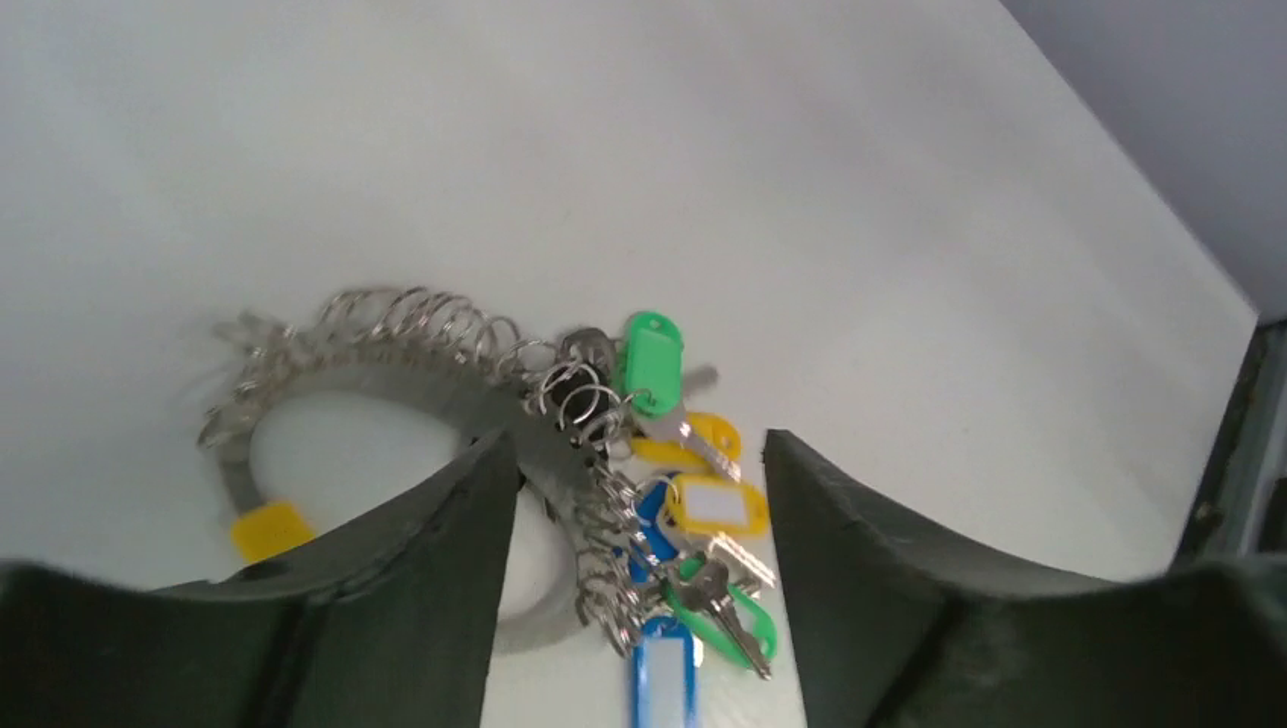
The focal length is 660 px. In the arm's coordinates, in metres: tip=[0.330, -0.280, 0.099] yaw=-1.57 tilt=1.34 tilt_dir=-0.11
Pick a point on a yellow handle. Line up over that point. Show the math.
Yellow handle: pixel (270, 530)
Where the gripper would land: (538, 519)
Offset right in the image ≈ -0.078 m
Offset up in the image ≈ -0.011 m
Image right, in the arm's axes = (cos(yaw), sin(yaw)) = (cos(-1.57), sin(-1.57)) = (0.001, -1.000)
Image up, in the arm's axes = (-sin(yaw), cos(yaw)) = (1.000, 0.001)
Move = offset right · image right + offset up · image up = -0.078 · (0.001, -1.000) + (-0.011) · (1.000, 0.001) = (-0.011, 0.078) m
New position = tip + move = (0.330, -0.280) + (-0.011, 0.078) = (0.319, -0.202) m
Length of the move = √((-0.011)² + 0.078²) = 0.079 m
Lined up before the move (within 0.02 m)? 0.079 ≥ 0.02, so no
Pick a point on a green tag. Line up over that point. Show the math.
Green tag: pixel (654, 340)
Where the gripper would land: (538, 519)
Offset right in the image ≈ 0.039 m
Offset up in the image ≈ 0.071 m
Image right, in the arm's axes = (cos(yaw), sin(yaw)) = (cos(-1.57), sin(-1.57)) = (0.001, -1.000)
Image up, in the arm's axes = (-sin(yaw), cos(yaw)) = (1.000, 0.001)
Move = offset right · image right + offset up · image up = 0.039 · (0.001, -1.000) + 0.071 · (1.000, 0.001) = (0.071, -0.039) m
New position = tip + move = (0.330, -0.280) + (0.071, -0.039) = (0.401, -0.319) m
Length of the move = √(0.071² + (-0.039)²) = 0.081 m
Lined up before the move (within 0.02 m)? 0.081 ≥ 0.02, so no
